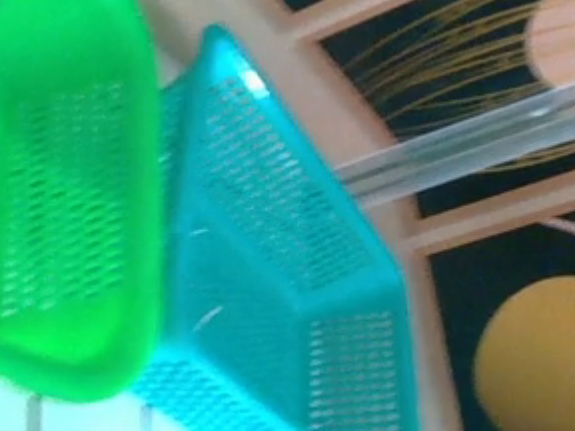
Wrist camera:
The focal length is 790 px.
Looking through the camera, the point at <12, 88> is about 46 cm away.
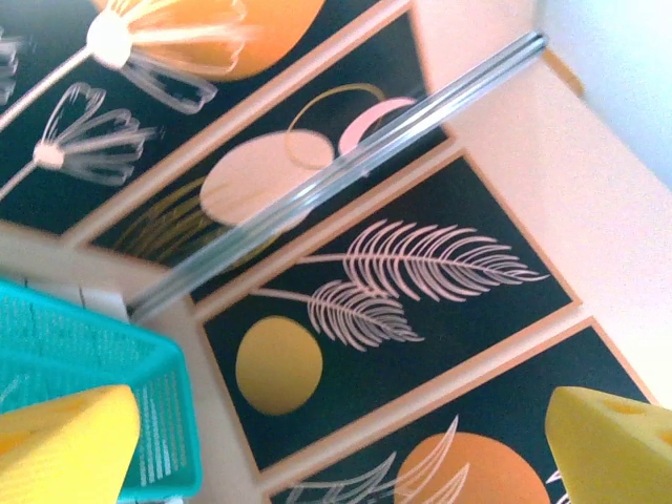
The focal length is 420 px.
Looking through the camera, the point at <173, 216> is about 71 cm away.
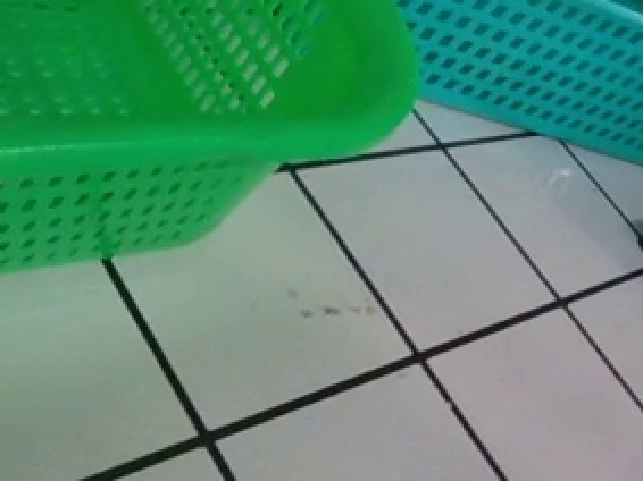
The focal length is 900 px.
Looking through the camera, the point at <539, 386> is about 37 cm away.
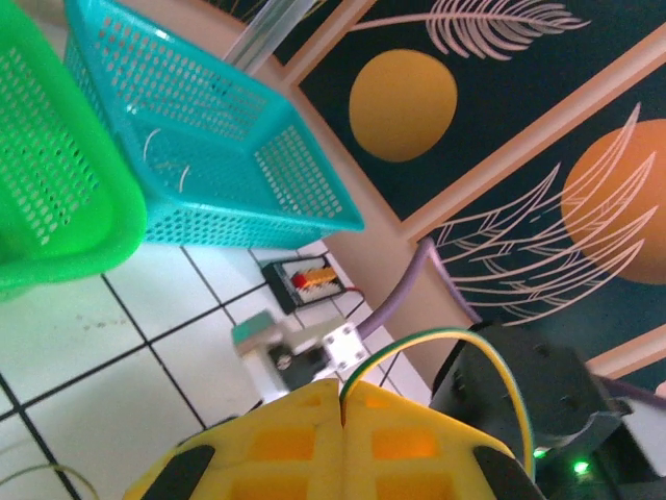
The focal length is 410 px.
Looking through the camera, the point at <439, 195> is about 68 cm away.
